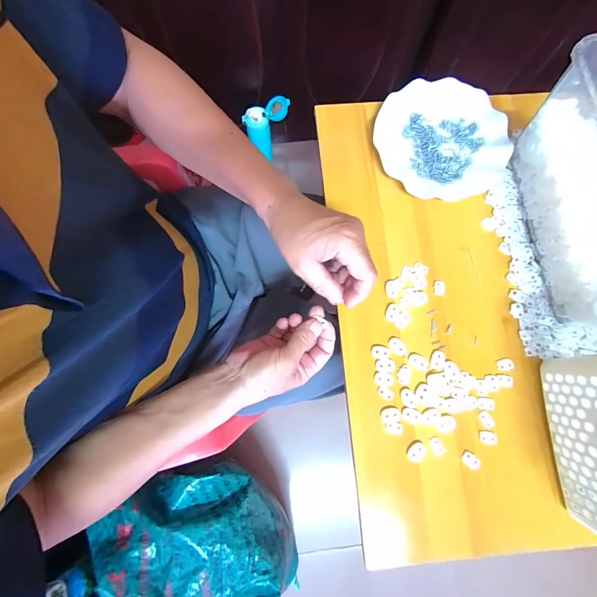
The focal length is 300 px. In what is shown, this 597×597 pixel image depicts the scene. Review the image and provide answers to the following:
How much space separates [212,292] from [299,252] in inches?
8.22

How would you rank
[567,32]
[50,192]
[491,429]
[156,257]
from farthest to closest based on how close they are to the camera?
1. [567,32]
2. [491,429]
3. [156,257]
4. [50,192]

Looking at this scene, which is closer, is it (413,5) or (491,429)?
(491,429)

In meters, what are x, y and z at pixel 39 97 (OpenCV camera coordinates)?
(-0.182, -0.141, 0.209)

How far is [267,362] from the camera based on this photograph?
0.311m

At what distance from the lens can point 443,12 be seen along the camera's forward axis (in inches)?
26.51

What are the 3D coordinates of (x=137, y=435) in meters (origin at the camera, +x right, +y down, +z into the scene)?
(-0.165, 0.141, 0.304)

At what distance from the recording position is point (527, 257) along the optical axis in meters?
0.393

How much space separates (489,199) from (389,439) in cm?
35.1

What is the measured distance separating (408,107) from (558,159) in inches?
8.00

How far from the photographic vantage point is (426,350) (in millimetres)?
372

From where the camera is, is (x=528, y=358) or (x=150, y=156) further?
(x=150, y=156)

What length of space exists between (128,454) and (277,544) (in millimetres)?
455

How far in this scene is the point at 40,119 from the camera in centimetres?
20.9

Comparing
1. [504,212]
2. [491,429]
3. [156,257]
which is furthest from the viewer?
[504,212]

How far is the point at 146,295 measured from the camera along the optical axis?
0.284 m

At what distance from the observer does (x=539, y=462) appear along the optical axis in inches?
13.51

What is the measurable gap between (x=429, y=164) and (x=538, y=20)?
588mm

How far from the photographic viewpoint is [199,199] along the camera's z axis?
0.485 m

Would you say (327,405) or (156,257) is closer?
(156,257)

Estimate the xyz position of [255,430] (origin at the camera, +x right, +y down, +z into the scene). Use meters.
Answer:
(-0.133, 0.403, 0.909)

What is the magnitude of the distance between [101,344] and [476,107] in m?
0.546

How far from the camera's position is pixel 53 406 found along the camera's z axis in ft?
0.665
